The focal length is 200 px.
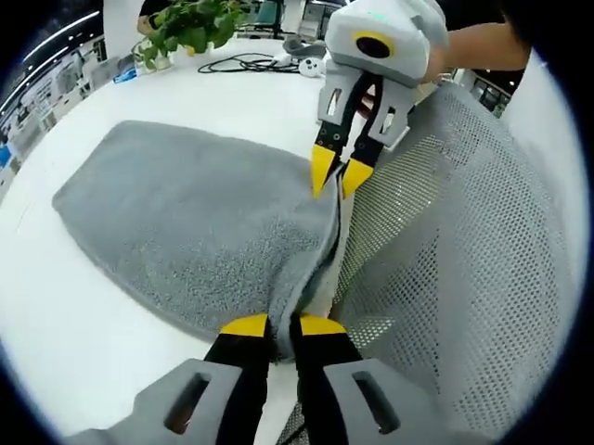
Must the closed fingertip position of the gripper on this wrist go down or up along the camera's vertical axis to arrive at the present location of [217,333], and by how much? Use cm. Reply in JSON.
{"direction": "down", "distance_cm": 2.1}

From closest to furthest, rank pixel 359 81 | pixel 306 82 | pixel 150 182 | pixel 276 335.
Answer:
pixel 276 335 < pixel 359 81 < pixel 150 182 < pixel 306 82

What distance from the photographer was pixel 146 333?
104mm

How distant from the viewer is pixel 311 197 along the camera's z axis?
0.586 feet

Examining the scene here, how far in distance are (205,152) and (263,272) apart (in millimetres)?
150

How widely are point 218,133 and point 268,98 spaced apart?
14.1 cm

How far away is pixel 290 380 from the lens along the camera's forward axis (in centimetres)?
10.8

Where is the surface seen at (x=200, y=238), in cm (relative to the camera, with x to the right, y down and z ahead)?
(-7.0, 1.0, 14.2)

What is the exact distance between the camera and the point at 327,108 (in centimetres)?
15.0

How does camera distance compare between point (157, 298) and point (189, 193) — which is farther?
point (189, 193)

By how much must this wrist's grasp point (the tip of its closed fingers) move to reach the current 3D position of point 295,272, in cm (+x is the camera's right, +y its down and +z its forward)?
(0.6, -1.9, 1.0)

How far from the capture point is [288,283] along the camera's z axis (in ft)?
0.423

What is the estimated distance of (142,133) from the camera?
0.204m

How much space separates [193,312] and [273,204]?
0.110 meters

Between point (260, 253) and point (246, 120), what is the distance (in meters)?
0.208

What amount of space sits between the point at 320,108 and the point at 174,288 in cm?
19.0

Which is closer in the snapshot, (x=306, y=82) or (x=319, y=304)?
(x=319, y=304)

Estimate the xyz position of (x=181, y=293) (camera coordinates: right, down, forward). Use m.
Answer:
(-0.077, 0.047, 0.118)

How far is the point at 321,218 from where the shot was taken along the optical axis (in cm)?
16.3

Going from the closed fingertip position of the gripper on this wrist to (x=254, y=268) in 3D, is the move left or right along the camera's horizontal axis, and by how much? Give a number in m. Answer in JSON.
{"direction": "left", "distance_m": 0.023}

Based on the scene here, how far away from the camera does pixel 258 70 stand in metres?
0.397

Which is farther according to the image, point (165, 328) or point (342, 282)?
point (342, 282)

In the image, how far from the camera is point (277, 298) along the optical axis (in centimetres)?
12.2

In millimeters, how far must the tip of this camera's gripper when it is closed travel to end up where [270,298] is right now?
12

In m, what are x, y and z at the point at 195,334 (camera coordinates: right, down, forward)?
(-0.066, 0.074, 0.110)

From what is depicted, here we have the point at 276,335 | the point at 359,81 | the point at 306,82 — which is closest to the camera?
the point at 276,335

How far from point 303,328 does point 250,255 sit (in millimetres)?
70
